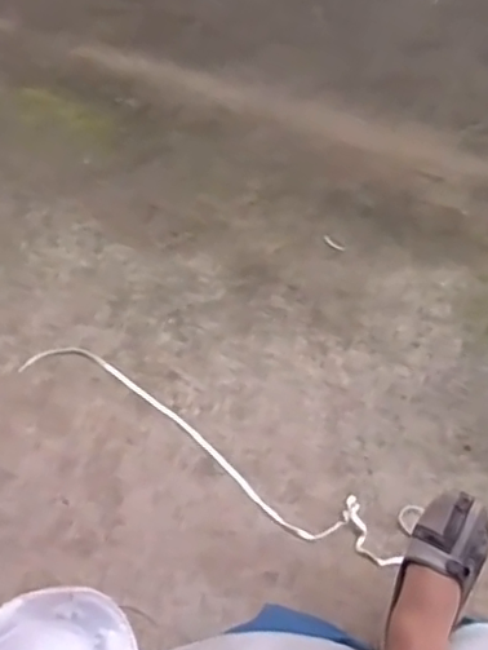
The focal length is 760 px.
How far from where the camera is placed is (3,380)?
1180 millimetres

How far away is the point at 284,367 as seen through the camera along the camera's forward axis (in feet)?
4.110

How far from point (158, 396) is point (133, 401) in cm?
3.9

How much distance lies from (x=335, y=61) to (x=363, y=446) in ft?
4.046

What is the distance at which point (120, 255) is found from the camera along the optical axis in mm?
1398

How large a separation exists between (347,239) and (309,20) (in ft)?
3.269

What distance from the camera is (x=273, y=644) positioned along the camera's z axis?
88.1 centimetres

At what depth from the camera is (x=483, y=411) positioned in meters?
1.224

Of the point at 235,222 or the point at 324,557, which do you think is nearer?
the point at 324,557

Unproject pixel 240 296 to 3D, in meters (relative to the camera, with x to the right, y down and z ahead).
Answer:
(-0.006, -0.048, 1.349)

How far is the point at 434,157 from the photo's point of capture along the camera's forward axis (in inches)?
68.11

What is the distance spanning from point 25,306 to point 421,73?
1.289 metres

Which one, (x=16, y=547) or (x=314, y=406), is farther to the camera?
(x=314, y=406)

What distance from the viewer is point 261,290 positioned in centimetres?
136.3

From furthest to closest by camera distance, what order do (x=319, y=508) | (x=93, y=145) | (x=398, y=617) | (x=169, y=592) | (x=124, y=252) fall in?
(x=93, y=145) > (x=124, y=252) > (x=319, y=508) > (x=169, y=592) > (x=398, y=617)

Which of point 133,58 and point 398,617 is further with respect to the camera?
point 133,58

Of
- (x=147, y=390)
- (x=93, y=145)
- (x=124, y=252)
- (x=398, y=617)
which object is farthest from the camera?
(x=93, y=145)

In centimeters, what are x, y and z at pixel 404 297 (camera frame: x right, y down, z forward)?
(28.8, -4.6, 138.0)

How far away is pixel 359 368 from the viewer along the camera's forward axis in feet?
4.137

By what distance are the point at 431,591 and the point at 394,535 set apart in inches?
7.15

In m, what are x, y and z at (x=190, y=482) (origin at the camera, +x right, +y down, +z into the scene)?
(-0.077, 0.227, 1.077)

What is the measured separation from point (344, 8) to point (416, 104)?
0.547 m

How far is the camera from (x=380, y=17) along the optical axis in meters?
2.274
